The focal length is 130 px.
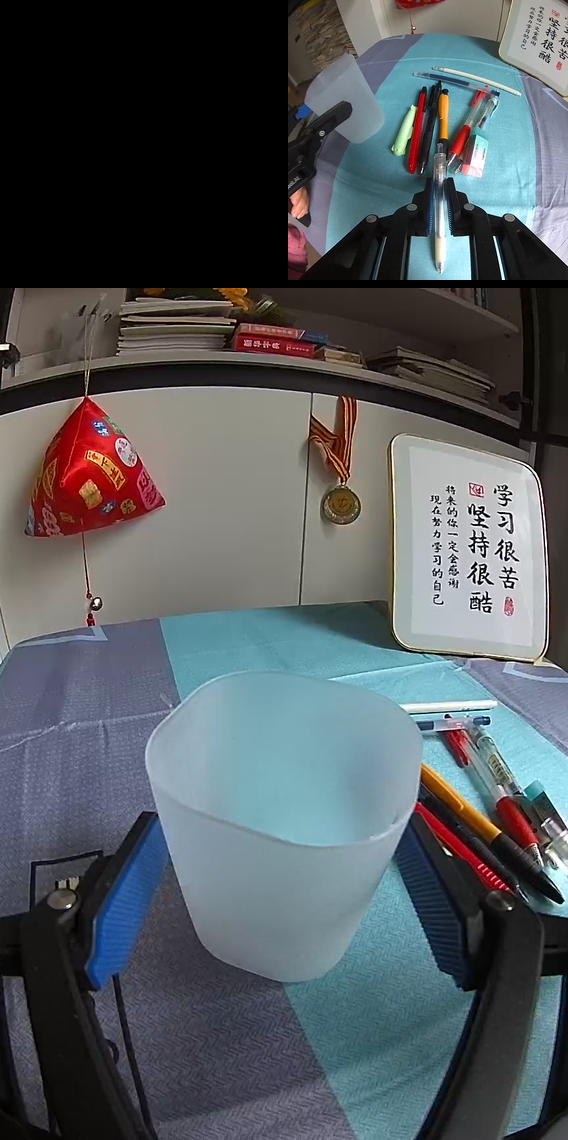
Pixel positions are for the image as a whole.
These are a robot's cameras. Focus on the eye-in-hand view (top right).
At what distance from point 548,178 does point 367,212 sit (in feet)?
0.74

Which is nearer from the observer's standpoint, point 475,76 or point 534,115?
point 534,115

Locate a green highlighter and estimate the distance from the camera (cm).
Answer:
(405, 131), 15.4 cm

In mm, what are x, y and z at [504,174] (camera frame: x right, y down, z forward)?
(83, 38, 124)

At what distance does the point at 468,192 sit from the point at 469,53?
0.28 meters

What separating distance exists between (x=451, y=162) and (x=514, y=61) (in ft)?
0.83

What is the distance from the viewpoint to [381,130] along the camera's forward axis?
6.73 inches

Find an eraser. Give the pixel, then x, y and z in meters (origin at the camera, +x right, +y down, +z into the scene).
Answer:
[475, 155], at (0.045, 0.015, 0.121)

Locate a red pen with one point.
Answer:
(416, 133)

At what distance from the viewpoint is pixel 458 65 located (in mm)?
215

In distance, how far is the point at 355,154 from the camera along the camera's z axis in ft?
0.53

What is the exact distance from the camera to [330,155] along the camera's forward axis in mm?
166

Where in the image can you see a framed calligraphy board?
[546,41]

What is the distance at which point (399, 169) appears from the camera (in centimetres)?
14.4

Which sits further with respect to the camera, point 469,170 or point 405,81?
point 405,81

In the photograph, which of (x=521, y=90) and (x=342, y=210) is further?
(x=521, y=90)

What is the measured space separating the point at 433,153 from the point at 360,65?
314mm

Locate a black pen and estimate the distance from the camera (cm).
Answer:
(429, 129), 15.4 cm

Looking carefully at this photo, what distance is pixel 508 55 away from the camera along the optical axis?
20.0 cm

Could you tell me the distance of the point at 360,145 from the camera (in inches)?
6.51

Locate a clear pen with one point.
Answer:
(440, 170)

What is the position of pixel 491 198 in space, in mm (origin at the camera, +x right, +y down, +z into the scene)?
(65, 59, 115)

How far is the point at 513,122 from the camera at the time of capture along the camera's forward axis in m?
0.15
